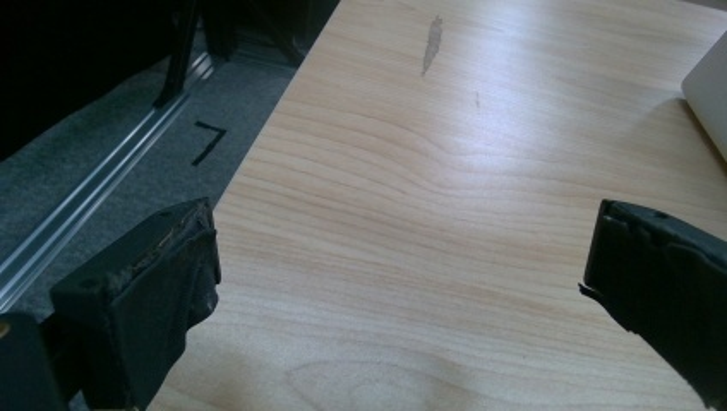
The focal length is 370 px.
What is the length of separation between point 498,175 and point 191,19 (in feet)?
4.027

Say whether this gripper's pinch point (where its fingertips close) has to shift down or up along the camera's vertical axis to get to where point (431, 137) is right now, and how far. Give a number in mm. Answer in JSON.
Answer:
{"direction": "up", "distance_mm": 37}

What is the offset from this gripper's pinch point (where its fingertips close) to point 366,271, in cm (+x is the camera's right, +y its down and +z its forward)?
(-0.9, 2.2, 2.6)

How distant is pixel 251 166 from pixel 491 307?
0.368 ft

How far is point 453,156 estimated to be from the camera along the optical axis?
0.185m

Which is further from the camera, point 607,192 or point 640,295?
point 607,192

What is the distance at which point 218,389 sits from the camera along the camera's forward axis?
0.347 ft

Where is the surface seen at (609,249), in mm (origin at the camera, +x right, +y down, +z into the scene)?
(54, 10, 81)

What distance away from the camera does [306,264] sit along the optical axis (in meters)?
0.135

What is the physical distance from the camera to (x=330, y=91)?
20.4 centimetres

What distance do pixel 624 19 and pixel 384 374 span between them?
404 mm

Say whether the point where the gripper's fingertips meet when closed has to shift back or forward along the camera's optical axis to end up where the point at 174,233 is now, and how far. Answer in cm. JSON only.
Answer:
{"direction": "back", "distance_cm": 4.2}

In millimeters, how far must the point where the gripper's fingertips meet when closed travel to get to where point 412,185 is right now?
59

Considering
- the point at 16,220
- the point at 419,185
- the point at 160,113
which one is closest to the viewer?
the point at 419,185

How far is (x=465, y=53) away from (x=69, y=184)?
3.645 ft

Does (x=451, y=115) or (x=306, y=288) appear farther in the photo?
(x=451, y=115)

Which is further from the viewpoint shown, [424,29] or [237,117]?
[237,117]

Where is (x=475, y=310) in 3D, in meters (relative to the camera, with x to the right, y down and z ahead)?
(0.040, 0.038, 0.134)

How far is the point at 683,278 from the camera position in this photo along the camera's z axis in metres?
0.066

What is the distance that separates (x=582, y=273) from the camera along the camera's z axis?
152mm

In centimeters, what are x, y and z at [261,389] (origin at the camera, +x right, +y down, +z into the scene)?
(-3.0, 5.3, 10.8)

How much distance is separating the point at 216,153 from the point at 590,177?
1.088m

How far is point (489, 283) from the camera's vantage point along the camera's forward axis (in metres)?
0.142

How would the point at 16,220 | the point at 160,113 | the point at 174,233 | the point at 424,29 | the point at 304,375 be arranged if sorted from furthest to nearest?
1. the point at 160,113
2. the point at 16,220
3. the point at 424,29
4. the point at 304,375
5. the point at 174,233

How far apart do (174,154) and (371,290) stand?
3.673 feet

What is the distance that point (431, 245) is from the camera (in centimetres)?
14.9

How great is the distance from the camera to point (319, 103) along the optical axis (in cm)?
19.6
